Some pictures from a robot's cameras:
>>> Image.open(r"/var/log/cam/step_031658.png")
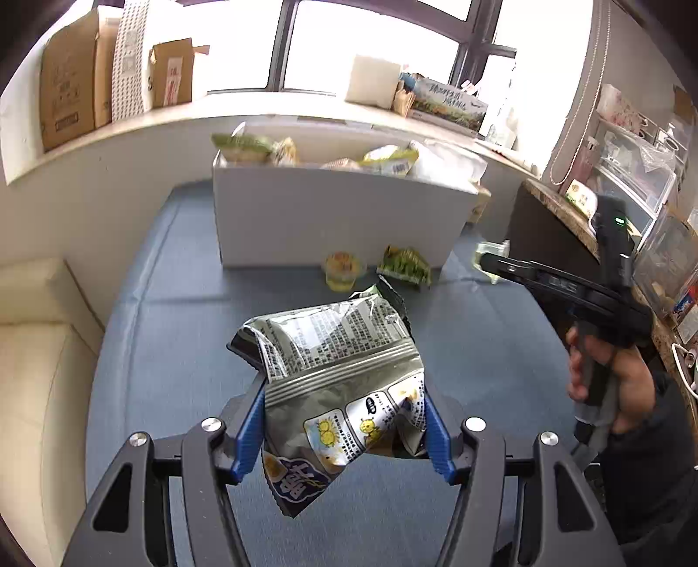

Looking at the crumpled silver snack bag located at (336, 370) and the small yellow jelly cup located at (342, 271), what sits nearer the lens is the crumpled silver snack bag.
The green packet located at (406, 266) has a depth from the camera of 29.3 centimeters.
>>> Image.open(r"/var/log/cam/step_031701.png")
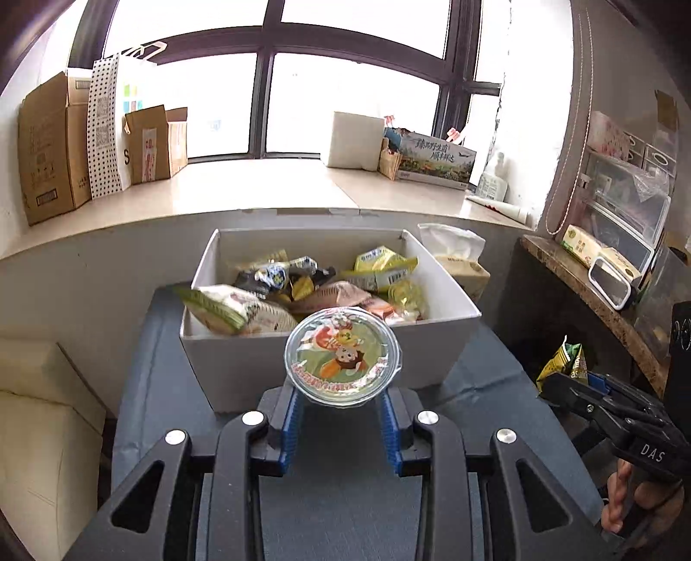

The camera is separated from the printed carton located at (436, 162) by 71.9 centimeters.
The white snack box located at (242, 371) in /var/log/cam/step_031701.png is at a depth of 21.6 centimeters.
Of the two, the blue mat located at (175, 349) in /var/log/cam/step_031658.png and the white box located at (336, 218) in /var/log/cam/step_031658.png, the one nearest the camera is the blue mat.
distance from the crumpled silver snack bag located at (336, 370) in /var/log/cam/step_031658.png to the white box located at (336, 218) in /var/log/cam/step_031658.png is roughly 20.3 centimeters
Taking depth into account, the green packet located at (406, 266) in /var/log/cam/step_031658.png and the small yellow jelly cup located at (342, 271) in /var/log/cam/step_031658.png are 7.5 centimeters apart.
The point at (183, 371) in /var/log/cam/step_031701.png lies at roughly 28.4 centimeters from the camera.
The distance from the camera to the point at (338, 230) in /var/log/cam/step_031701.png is 37.7 centimeters.
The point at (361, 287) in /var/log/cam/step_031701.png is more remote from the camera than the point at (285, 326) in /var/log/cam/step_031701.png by 9.1 centimeters.
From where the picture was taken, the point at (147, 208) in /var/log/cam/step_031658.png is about 41.4 centimeters away.
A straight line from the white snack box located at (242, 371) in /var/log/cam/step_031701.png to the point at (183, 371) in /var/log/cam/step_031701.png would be 13.4 centimeters long.
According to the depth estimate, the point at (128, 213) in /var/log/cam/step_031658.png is 40.4 centimeters from the camera.
